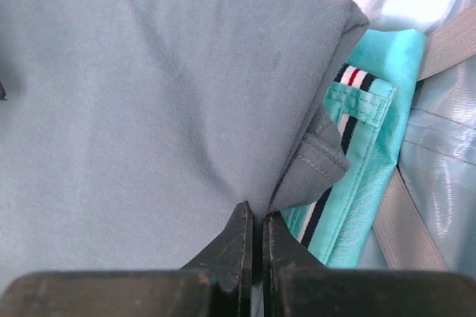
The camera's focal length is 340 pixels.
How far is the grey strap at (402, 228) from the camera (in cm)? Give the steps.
Actual size ~ 2.2 cm
Endpoints: (379, 240), (421, 219)
Apparent size = sqrt((421 - 379)**2 + (240 - 219)**2) = 47 px
Distance from the camera = focal length * actual size / apparent size = 340 * 2.2 / 47 = 15.9 cm
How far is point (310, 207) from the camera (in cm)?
16.8
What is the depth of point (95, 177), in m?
0.188
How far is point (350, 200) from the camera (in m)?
0.163
